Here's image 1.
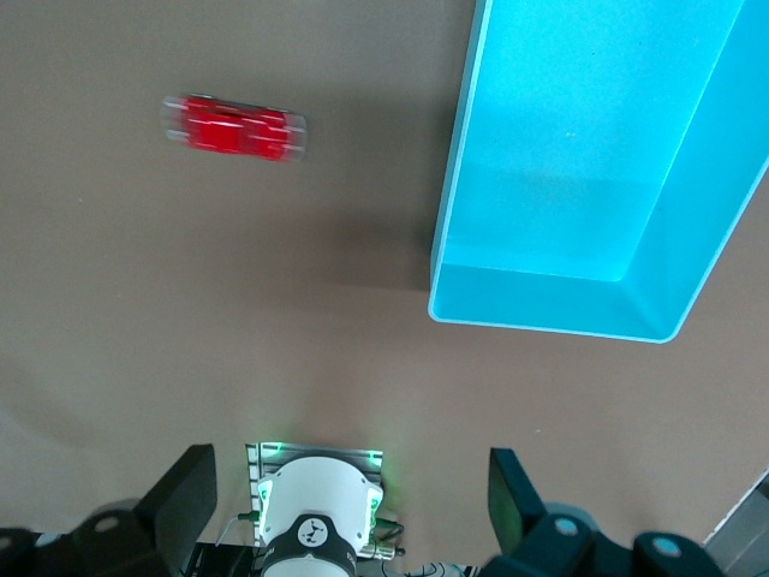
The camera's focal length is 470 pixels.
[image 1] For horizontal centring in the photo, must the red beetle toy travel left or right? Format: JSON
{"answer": "right"}
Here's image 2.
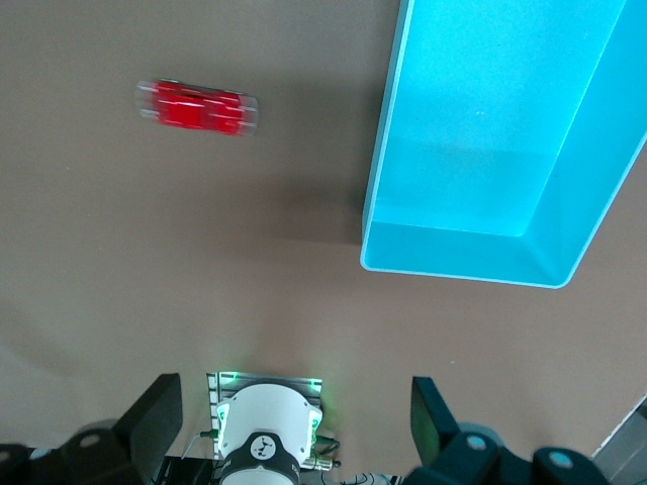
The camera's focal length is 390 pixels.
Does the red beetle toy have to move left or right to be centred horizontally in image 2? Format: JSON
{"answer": "right"}
